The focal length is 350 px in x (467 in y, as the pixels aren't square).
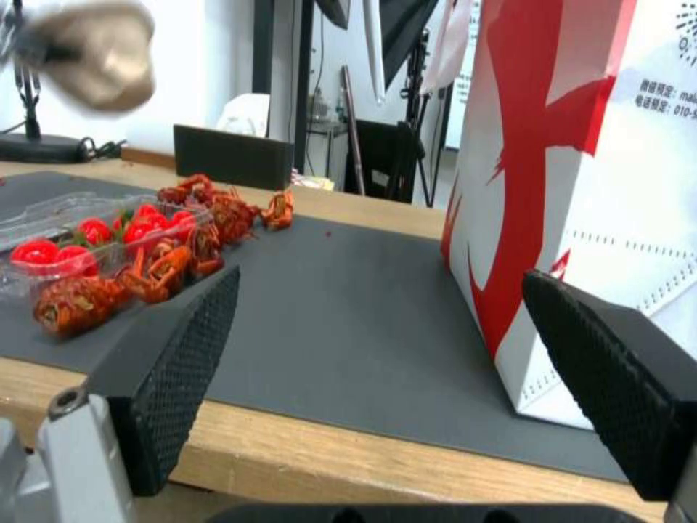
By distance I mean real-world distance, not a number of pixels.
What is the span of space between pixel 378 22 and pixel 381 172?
157.8cm

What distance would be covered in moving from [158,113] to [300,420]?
2.519 ft

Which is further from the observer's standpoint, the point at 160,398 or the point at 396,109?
the point at 396,109

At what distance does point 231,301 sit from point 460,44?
0.839ft

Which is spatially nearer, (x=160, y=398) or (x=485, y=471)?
(x=160, y=398)

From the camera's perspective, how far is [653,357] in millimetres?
77

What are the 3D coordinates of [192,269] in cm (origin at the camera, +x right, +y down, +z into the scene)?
(-14.5, 0.4, 32.3)

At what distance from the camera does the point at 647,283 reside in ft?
0.673

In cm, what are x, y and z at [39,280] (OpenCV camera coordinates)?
(-21.7, 0.9, 24.3)

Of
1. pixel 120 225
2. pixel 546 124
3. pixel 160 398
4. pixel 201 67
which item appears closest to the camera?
pixel 160 398

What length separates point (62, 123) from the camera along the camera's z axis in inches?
33.05

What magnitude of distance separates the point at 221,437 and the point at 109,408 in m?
0.134

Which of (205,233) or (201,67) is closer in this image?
(205,233)

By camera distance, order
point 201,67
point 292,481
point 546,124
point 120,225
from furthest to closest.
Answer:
point 201,67
point 120,225
point 546,124
point 292,481

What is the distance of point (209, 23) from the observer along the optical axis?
2.538 feet

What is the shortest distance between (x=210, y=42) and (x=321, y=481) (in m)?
0.819

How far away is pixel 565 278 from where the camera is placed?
0.204 m

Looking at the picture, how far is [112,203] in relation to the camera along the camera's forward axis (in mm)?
448

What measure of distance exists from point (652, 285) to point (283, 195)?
46.0cm

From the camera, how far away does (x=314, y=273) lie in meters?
0.389

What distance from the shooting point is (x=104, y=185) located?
1.923 ft

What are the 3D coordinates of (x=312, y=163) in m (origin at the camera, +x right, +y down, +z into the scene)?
(-0.189, -0.379, 1.780)

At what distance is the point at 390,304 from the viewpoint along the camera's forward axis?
0.350 meters
